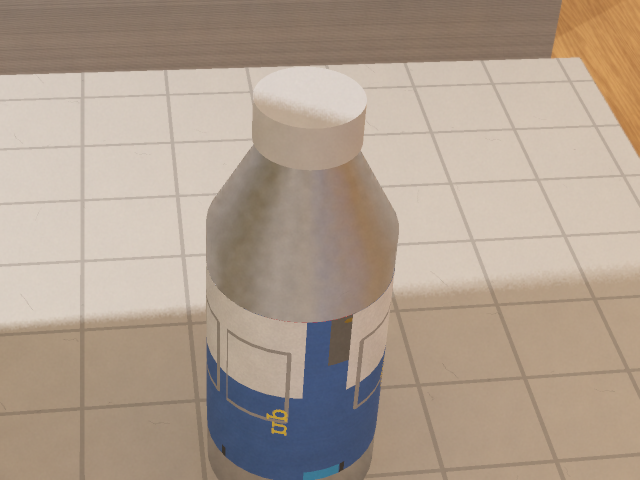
In camera coordinates, pixel (241, 343) has a depth of 35.1 cm.
The photo places pixel (236, 449) at a depth of 38.0 cm.
From where the picture was taken, the bottle at (298, 288) is about 33.2 cm away.
